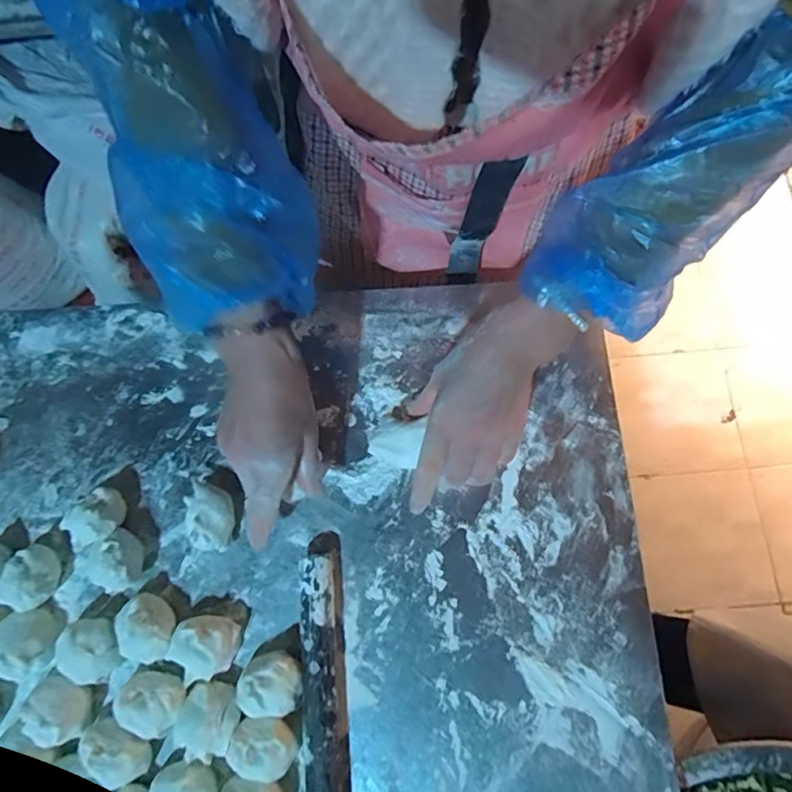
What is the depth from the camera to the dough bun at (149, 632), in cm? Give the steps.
Opposite edges: (144, 592), (144, 664)
Actual size parallel to the image plane ~ 6.0 cm
Apparent size = 664 - 592 = 72 px
Focal length ~ 510 px
Depth = focal length * actual size / apparent size = 510 * 6.0 / 72 = 42.5 cm
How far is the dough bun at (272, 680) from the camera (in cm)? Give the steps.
Opposite edges: (276, 650), (276, 718)
Actual size parallel to the image plane ~ 5.5 cm
Apparent size = 718 - 650 = 68 px
Depth = focal length * actual size / apparent size = 510 * 5.5 / 68 = 41.2 cm
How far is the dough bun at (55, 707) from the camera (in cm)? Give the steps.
Opposite edges: (75, 684), (34, 745)
Actual size parallel to the image plane ~ 5.8 cm
Apparent size = sqrt((75 - 34)**2 + (745 - 684)**2) = 73 px
Depth = focal length * actual size / apparent size = 510 * 5.8 / 73 = 40.5 cm
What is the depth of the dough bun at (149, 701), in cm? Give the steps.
Opposite edges: (169, 673), (135, 735)
Actual size parallel to the image plane ~ 5.7 cm
Apparent size = sqrt((169 - 135)**2 + (735 - 673)**2) = 71 px
Depth = focal length * actual size / apparent size = 510 * 5.7 / 71 = 40.9 cm
